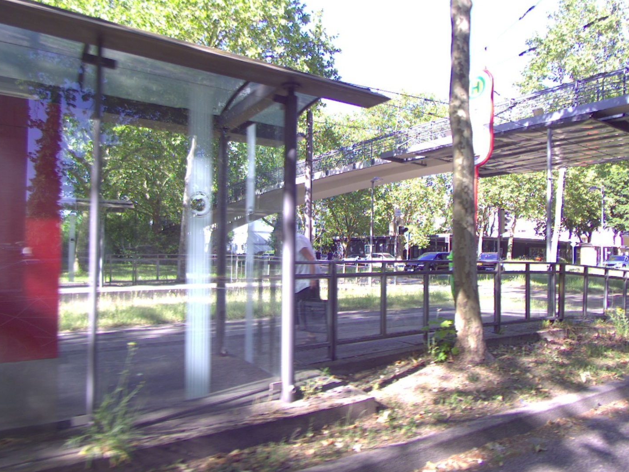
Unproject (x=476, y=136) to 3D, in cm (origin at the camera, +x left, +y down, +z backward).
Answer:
(-234, -138, -646)

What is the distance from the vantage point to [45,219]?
2.58 meters

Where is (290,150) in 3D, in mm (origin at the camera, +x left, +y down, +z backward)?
(188, -623, -3322)

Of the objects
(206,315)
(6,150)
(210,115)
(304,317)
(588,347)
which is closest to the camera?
(6,150)

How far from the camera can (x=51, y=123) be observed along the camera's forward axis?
262 cm

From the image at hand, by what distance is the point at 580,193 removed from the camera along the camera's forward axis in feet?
169

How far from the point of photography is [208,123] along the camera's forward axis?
3097 mm

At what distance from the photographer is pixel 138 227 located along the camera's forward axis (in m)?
35.9

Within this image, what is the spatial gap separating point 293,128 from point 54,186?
5.40 feet

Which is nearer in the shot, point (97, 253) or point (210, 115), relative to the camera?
point (97, 253)

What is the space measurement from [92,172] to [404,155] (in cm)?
1774

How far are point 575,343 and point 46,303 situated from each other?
21.0 ft

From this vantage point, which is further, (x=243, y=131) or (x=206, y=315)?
(x=206, y=315)

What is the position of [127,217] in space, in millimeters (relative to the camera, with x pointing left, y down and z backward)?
(19597, -1850, -44690)

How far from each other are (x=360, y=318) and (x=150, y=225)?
34308 millimetres

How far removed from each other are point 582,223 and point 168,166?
60.7 meters

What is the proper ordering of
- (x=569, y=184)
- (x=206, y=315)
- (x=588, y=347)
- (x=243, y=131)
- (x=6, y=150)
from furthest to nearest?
(x=569, y=184) > (x=206, y=315) > (x=588, y=347) > (x=243, y=131) > (x=6, y=150)

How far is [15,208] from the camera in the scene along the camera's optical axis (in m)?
2.48

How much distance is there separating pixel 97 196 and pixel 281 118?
1431 mm

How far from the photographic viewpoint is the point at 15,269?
2.48m

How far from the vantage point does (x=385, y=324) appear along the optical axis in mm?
5558

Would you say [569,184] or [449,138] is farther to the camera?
[569,184]

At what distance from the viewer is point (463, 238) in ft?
16.3
